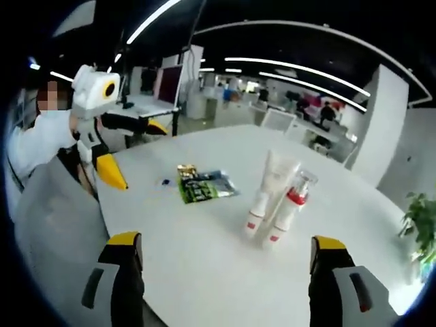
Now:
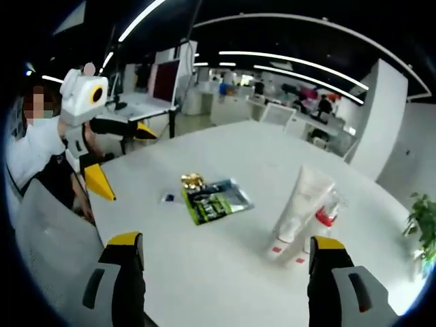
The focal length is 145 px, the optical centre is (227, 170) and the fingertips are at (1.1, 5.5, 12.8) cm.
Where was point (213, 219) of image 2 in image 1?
[201, 200]
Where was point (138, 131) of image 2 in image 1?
[149, 127]
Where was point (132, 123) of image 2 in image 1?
[143, 119]
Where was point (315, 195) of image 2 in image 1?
[284, 174]
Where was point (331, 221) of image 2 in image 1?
[302, 200]
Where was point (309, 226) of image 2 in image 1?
[282, 205]
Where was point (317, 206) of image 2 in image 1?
[287, 186]
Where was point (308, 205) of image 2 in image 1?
[278, 183]
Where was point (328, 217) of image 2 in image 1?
[298, 196]
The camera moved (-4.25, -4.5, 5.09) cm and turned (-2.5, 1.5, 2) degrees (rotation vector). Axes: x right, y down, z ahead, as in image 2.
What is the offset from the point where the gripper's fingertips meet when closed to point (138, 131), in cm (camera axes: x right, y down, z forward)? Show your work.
Match in image 1: (149, 127)
Lens distortion: too large to triangulate
Estimated depth ≈ 22.5 cm
Right of the camera ≈ -16.5 cm
Down from the camera ≈ -7.2 cm
Offset = (right, down, depth) − fingertips = (-16.5, -7.2, 22.5) − (1.1, 5.5, 12.8) = (-17.6, -12.7, 9.7) cm
Between the fingers? no
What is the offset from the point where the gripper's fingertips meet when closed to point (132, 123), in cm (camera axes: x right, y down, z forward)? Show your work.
Match in image 1: (143, 119)
Lens distortion: too large to triangulate
Estimated depth ≈ 21.4 cm
Right of the camera ≈ -17.5 cm
Down from the camera ≈ -8.6 cm
Offset = (right, down, depth) − fingertips = (-17.5, -8.6, 21.4) − (1.1, 5.5, 12.8) = (-18.6, -14.1, 8.6) cm
Between the fingers? no
